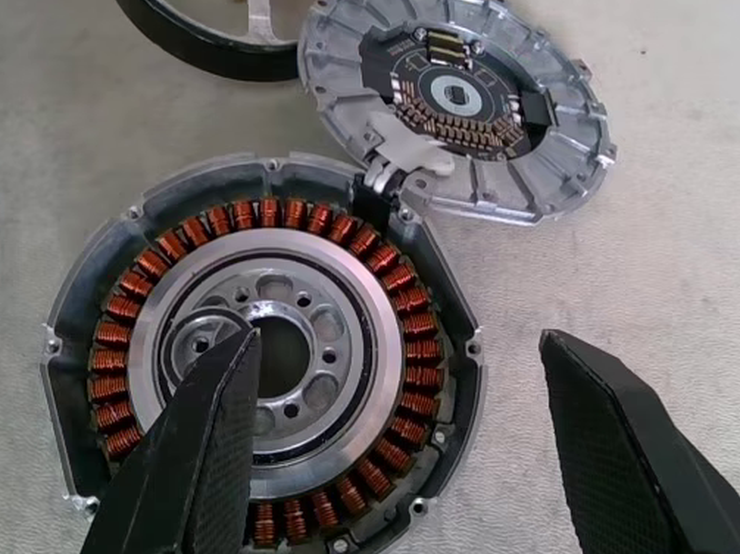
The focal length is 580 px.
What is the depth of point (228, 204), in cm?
13.6
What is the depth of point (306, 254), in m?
0.131
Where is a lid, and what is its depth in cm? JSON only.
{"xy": [436, 87], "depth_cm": 16.3}
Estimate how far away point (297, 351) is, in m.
0.123
